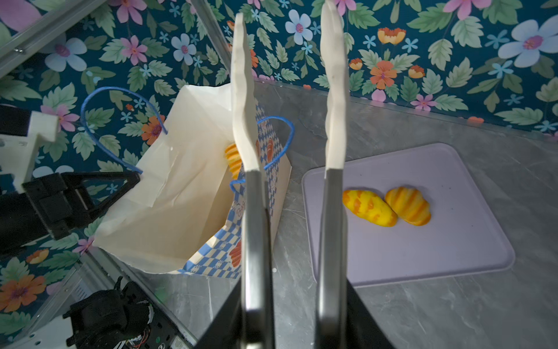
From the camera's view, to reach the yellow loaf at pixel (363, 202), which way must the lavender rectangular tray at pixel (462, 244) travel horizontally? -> left
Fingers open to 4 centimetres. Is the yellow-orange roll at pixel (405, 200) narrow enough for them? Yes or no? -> no
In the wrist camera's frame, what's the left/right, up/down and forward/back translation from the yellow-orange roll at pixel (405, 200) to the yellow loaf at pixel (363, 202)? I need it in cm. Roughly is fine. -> left by 8 centimetres, then down by 1 centimetre, then forward by 2 centimetres
